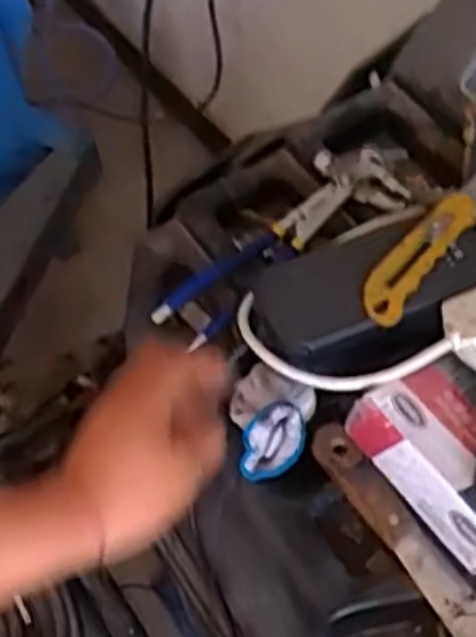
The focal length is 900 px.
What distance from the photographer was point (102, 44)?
174.9cm

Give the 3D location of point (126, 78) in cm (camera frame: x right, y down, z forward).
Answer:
(-21.7, -46.5, 176.6)

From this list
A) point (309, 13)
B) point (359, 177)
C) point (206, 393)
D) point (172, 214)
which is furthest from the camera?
point (309, 13)

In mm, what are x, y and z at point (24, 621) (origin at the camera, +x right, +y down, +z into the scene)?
(-187, 266, 775)

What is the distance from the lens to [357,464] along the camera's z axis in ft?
2.169

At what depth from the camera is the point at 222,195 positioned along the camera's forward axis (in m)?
0.835

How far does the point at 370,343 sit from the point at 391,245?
0.080m

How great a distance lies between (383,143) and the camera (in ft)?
2.826

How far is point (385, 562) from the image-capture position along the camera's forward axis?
65.7cm

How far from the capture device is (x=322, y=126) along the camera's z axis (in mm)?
858

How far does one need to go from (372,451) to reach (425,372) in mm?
67

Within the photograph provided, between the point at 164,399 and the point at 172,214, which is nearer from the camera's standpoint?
the point at 164,399

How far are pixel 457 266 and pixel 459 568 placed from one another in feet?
0.719

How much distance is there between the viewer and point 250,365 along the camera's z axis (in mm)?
684

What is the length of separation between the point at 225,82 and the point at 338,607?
1283mm

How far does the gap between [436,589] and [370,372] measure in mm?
160

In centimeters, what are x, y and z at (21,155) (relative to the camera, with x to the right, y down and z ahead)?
(-37.9, -28.5, 159.0)

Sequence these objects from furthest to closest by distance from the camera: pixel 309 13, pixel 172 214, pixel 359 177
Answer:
pixel 309 13
pixel 172 214
pixel 359 177

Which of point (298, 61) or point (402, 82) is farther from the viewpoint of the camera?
point (298, 61)

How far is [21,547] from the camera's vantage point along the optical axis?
459 mm

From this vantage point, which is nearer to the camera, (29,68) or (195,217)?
(195,217)

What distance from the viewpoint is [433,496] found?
1.970 feet

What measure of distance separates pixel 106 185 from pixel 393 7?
699 millimetres
